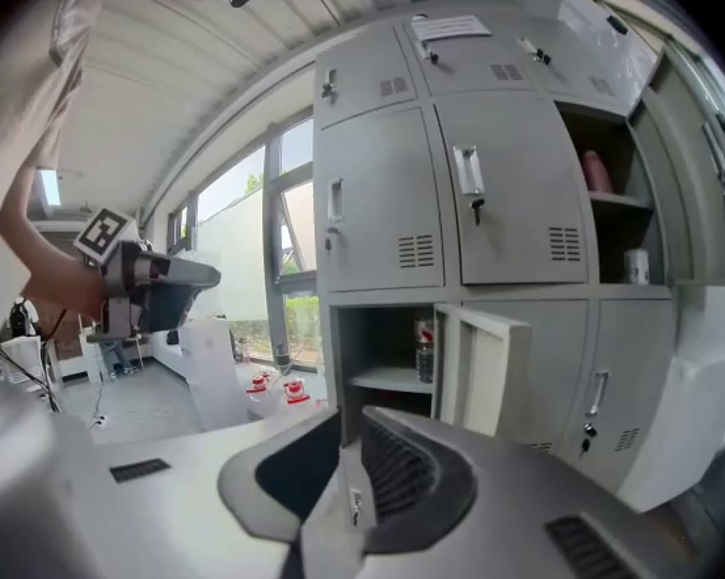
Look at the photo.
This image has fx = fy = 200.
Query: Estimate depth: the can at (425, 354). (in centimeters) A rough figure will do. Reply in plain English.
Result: The image puts the can at (425, 354) at a depth of 44 cm.
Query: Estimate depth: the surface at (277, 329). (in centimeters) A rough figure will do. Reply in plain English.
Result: The image puts the surface at (277, 329) at a depth of 151 cm.
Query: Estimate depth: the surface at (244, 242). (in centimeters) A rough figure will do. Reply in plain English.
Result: The image puts the surface at (244, 242) at a depth of 170 cm.
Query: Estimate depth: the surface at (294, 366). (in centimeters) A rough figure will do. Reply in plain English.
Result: The image puts the surface at (294, 366) at a depth of 148 cm.
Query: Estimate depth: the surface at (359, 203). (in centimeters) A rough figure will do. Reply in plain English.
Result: The image puts the surface at (359, 203) at a depth of 43 cm.
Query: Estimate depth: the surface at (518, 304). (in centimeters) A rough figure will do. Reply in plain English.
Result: The image puts the surface at (518, 304) at a depth of 31 cm.
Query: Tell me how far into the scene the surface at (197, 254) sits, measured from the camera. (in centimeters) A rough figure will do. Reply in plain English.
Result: The camera sees the surface at (197, 254) at a depth of 109 cm.
